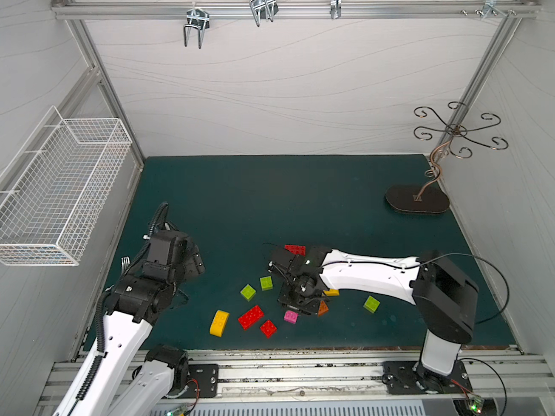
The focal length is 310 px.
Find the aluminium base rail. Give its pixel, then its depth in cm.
(255, 375), 76.2 cm
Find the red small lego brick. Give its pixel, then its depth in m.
(268, 328), 0.813 m
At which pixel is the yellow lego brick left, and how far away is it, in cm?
(221, 318), 83.2 cm
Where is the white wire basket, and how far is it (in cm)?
(45, 204), 69.9 cm
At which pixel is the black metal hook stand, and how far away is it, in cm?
(406, 198), 110.0 cm
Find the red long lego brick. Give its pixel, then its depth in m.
(249, 319), 0.826 m
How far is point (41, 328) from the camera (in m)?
0.743
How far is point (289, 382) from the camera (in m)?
0.763
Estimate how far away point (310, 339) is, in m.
0.822
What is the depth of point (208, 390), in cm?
73.5
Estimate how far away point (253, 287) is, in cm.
88.7
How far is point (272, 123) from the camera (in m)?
1.150
